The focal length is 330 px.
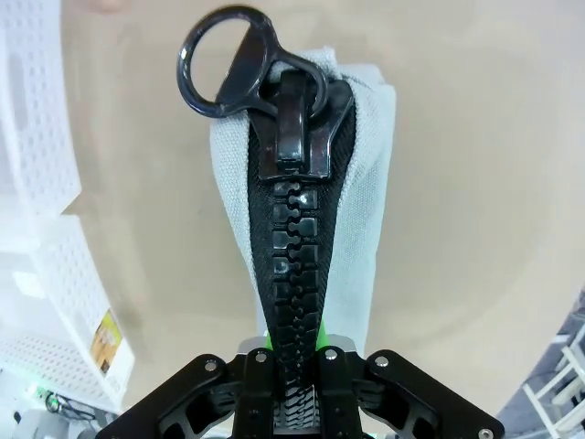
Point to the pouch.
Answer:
(357, 183)

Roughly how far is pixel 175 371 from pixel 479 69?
40.9 cm

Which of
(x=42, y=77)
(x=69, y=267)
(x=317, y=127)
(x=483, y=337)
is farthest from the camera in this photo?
(x=483, y=337)

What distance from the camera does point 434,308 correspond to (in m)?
0.269

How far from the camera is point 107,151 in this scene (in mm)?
219

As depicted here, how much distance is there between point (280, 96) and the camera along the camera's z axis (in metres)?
0.093

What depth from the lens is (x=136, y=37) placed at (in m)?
0.178

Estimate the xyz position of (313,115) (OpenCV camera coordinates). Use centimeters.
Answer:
(0.6, -3.2, 9.4)

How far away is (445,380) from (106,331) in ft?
1.204

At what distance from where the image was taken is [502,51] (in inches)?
6.50

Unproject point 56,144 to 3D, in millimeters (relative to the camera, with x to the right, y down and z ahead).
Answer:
(-174, -58, 193)

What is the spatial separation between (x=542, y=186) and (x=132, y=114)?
1.020ft

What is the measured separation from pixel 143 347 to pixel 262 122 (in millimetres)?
325

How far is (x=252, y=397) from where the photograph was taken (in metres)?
0.085

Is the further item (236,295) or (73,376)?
(73,376)

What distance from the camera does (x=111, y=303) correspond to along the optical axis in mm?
294

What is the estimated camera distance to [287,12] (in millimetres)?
169

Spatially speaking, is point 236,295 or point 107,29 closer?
point 107,29
